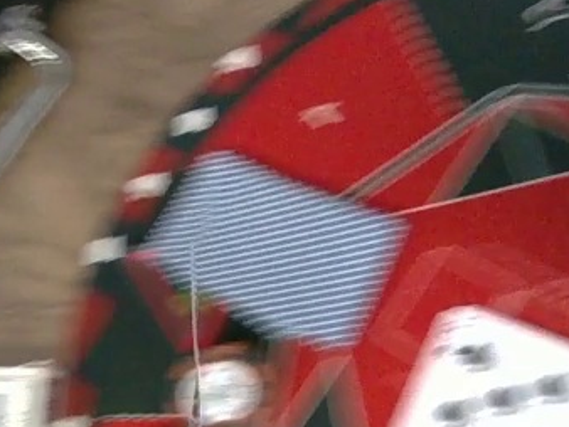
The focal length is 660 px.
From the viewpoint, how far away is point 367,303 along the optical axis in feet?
0.98

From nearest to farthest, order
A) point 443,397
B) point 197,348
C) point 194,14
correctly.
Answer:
1. point 443,397
2. point 197,348
3. point 194,14

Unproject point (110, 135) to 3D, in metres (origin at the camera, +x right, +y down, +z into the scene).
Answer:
(-0.098, -0.044, 0.364)

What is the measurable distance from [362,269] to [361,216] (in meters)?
0.03

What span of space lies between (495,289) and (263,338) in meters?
0.10

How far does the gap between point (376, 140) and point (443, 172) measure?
0.04 meters

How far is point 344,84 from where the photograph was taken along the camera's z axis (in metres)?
0.34

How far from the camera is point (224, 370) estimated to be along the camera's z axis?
11.11 inches

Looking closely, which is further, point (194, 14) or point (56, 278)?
point (194, 14)

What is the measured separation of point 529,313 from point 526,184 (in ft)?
0.19

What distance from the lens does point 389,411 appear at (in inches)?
11.17

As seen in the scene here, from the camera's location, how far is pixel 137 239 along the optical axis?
33.5cm

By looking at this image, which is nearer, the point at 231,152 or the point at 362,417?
the point at 362,417

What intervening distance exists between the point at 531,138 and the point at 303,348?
0.14 m

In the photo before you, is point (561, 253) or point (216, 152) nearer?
point (561, 253)

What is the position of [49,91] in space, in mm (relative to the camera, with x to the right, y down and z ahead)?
(-138, -72, 376)

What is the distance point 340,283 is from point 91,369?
13.1 cm

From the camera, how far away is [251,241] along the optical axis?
0.31 metres

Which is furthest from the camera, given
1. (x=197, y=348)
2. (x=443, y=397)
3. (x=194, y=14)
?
(x=194, y=14)

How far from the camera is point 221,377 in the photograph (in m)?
0.28

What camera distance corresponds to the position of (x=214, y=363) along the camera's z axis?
284 millimetres

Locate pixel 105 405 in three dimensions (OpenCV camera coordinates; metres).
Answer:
(-0.087, 0.094, 0.308)

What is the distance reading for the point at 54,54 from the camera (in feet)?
1.23
